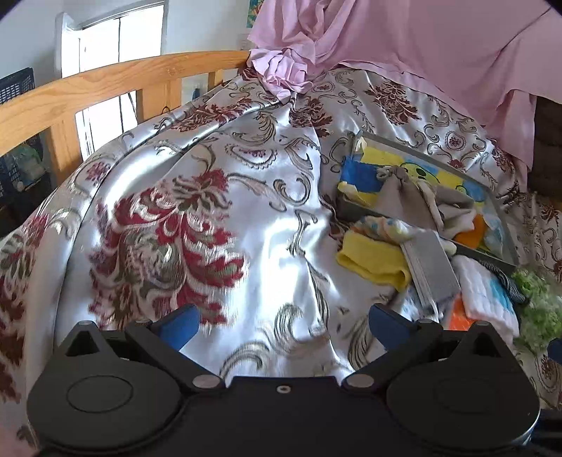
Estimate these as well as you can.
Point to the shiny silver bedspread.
<267, 246>

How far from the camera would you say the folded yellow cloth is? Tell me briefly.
0.298 m.

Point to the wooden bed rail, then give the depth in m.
<105, 88>, 0.269 m

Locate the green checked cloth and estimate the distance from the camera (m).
This photo doesn't show any green checked cloth.

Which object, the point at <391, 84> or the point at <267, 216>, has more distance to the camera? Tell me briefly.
It would be the point at <391, 84>.

